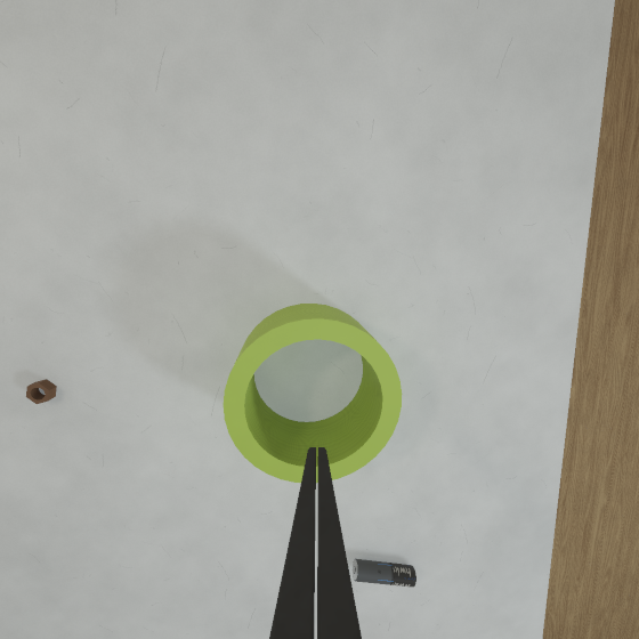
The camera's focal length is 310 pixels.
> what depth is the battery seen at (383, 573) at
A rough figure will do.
10 inches
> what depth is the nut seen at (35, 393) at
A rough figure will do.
8 inches
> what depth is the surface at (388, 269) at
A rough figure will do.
8 inches
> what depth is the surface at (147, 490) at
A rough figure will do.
9 inches
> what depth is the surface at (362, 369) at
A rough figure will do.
9 inches
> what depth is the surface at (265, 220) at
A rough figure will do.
8 inches
